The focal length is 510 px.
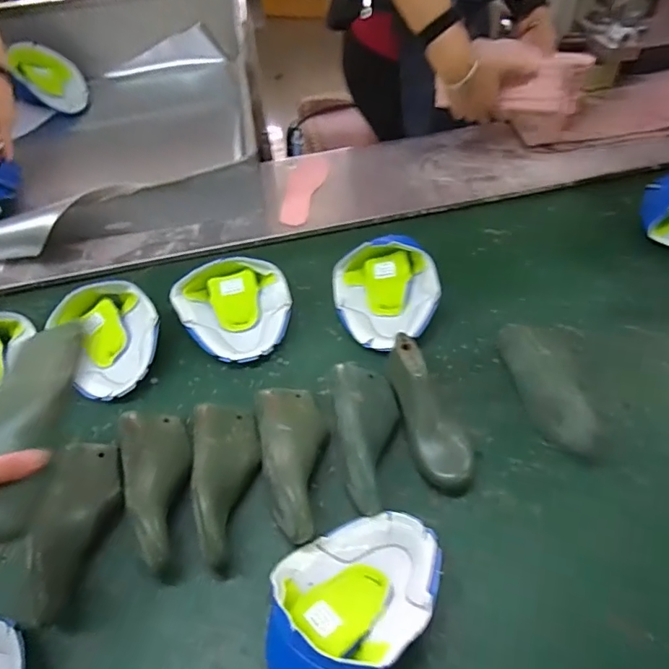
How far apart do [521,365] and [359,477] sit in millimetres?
264

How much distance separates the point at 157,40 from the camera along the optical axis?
50.35 inches

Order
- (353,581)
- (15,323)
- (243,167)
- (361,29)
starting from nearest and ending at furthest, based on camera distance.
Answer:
(353,581)
(15,323)
(243,167)
(361,29)

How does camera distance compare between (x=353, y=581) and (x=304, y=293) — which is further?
(x=304, y=293)

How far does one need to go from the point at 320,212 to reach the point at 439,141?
323 mm

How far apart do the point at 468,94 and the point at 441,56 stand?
85mm

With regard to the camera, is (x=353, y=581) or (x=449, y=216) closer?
(x=353, y=581)

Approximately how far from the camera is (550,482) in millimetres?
611

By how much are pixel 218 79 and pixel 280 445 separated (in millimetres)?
1212

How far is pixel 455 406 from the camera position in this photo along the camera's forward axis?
2.211 feet

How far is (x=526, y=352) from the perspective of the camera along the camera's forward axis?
662 mm

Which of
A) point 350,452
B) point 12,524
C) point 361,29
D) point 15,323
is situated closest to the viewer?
point 12,524

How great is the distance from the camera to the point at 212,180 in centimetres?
87.1

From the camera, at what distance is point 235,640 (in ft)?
1.675

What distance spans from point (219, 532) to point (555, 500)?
39.0cm

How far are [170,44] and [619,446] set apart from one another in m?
1.364

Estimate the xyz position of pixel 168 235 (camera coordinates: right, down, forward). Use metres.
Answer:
(-0.299, -0.179, 0.912)

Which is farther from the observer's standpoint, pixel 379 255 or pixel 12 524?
pixel 379 255

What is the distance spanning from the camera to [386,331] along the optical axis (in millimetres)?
745

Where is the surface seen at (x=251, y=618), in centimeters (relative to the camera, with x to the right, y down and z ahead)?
(-8.6, 29.4, 52.3)

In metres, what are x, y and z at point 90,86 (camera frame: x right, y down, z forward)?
(-0.624, -0.635, 1.292)

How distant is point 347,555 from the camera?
55.7cm

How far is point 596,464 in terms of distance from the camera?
0.611 m
